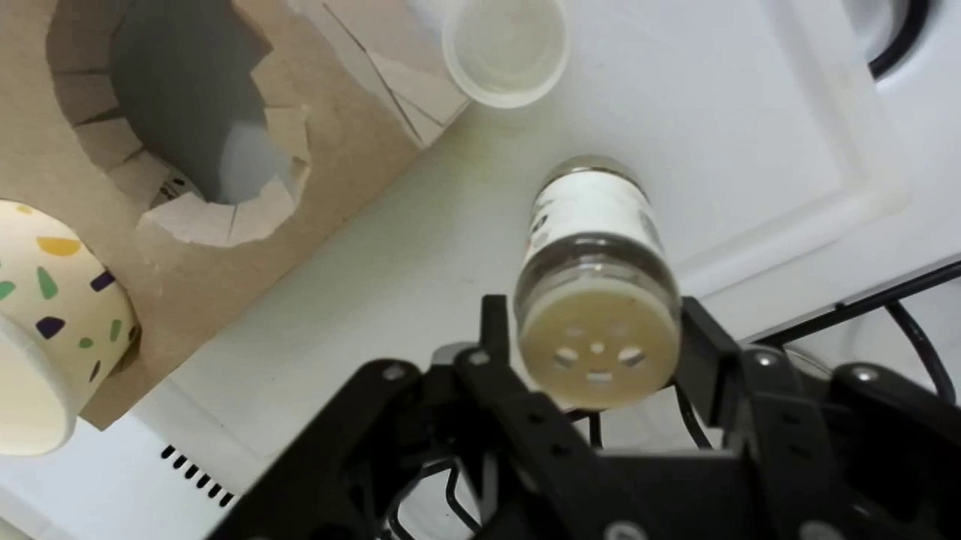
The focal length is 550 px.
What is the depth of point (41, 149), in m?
0.178
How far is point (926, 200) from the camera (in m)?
0.231
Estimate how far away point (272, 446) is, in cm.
36.4
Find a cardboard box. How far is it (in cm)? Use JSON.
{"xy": [329, 195], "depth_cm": 17.3}
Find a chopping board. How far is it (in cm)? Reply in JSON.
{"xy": [420, 255], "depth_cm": 26.4}
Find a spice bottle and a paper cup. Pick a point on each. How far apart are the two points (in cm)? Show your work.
Spice bottle: at (597, 281), depth ~ 14.1 cm
Paper cup: at (71, 299), depth ~ 18.4 cm
Difference in the image plane ~ 16.7 cm
Depth difference = 18.4 - 14.1 = 4.3 cm
Straight-line distance = sqrt(difference in the image plane**2 + depth difference**2) = sqrt(16.7**2 + 4.3**2) = 17.2 cm
